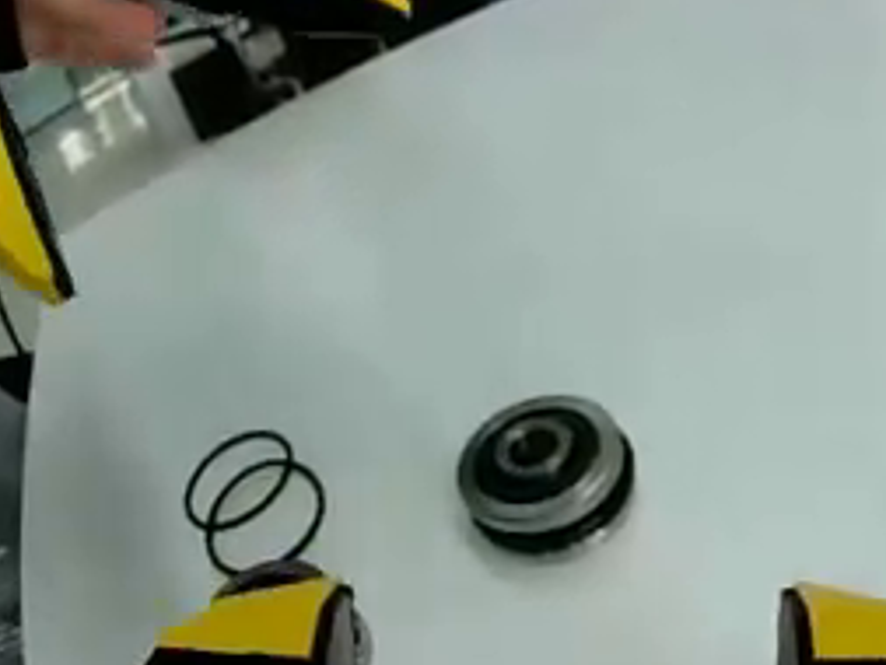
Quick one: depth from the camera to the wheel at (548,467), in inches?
roughly 6.6 in
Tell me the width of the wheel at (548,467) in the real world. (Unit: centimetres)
roughly 4.2 cm
